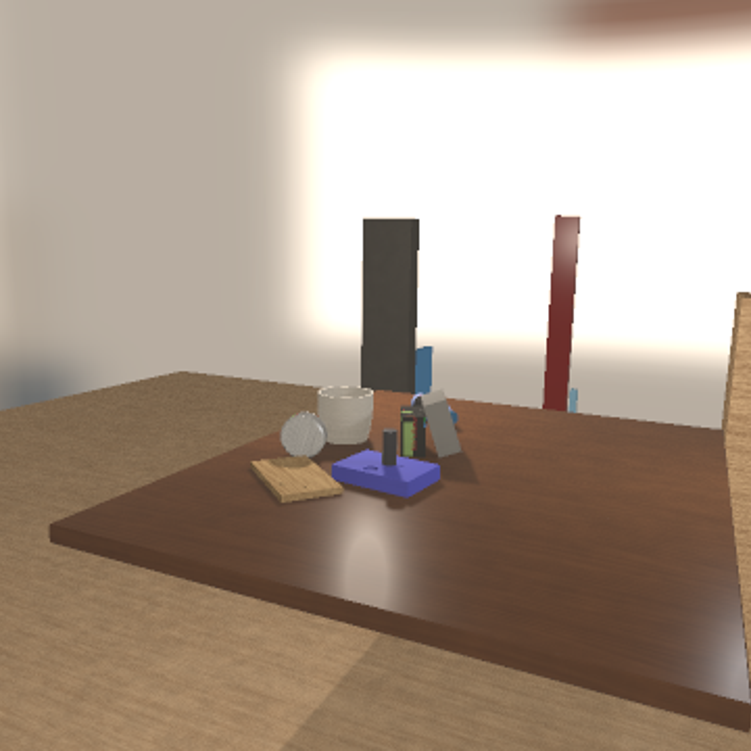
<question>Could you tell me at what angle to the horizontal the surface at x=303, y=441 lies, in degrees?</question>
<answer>90</answer>
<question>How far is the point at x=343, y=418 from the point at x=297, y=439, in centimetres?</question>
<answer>12.4</answer>
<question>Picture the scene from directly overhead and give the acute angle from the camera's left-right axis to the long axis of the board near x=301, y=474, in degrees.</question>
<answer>65</answer>
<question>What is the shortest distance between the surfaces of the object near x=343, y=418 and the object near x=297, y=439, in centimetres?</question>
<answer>6.6</answer>
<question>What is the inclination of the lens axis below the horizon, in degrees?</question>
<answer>11</answer>
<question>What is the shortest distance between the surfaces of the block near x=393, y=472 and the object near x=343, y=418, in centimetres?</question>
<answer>12.1</answer>
